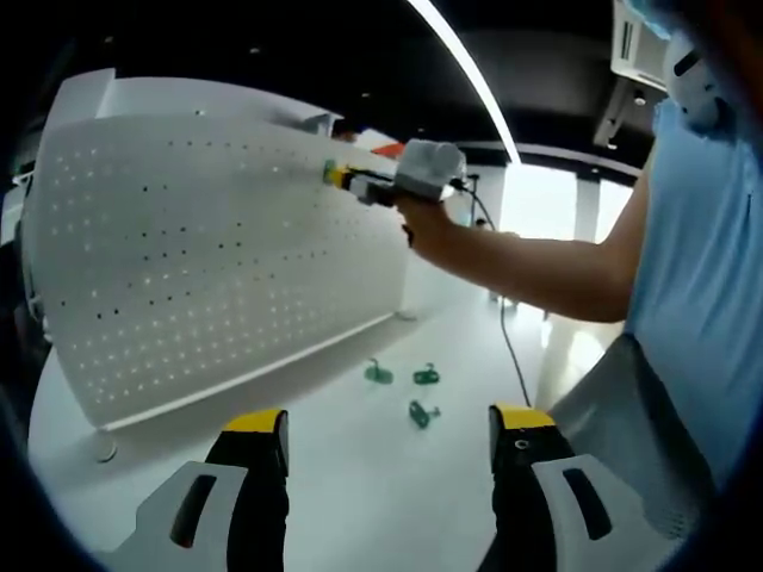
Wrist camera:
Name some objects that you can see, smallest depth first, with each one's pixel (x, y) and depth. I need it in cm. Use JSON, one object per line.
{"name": "green plastic hook", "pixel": [417, 414], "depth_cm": 29.8}
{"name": "green plastic hook", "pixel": [373, 373], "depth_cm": 38.9}
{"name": "green plastic hook", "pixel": [428, 377], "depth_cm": 38.9}

